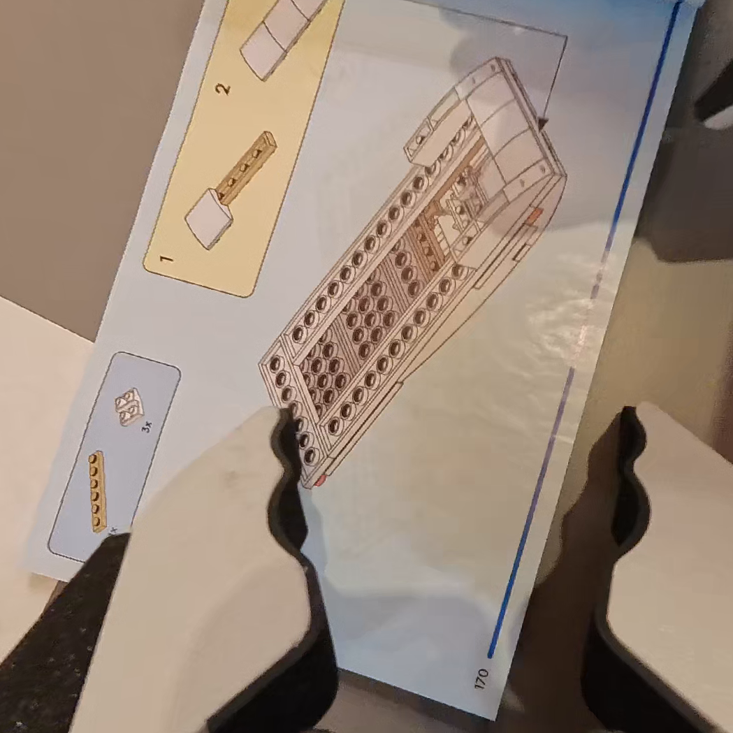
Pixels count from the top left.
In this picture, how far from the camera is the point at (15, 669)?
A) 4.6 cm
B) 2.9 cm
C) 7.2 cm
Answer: C)
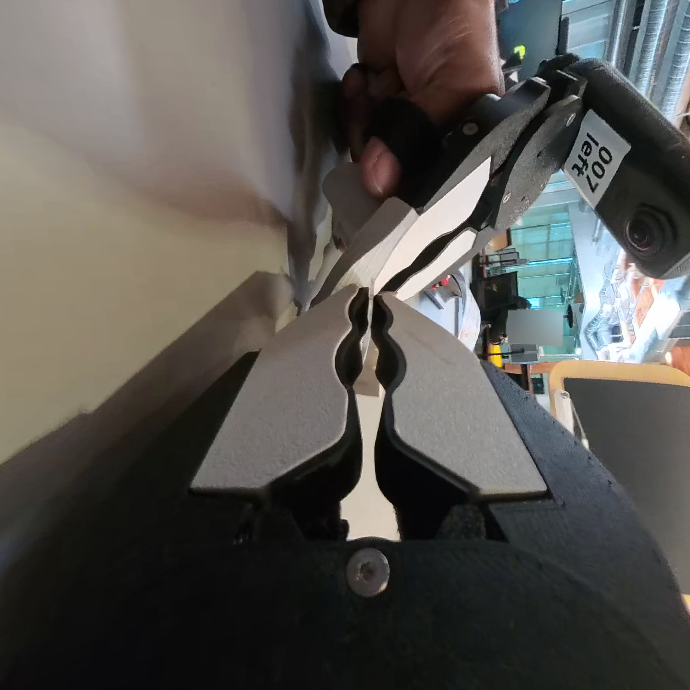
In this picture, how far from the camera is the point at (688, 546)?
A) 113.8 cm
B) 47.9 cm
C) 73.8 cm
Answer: B)
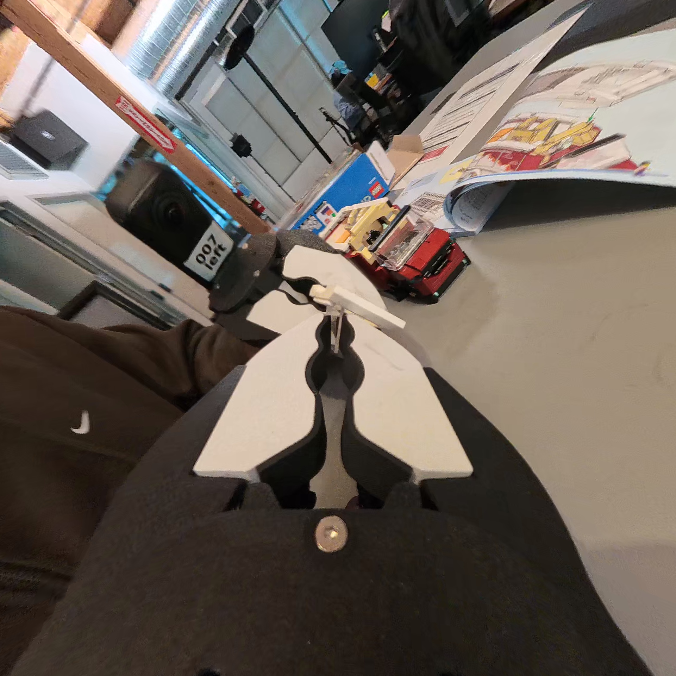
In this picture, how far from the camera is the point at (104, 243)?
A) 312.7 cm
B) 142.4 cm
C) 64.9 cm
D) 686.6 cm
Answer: A)
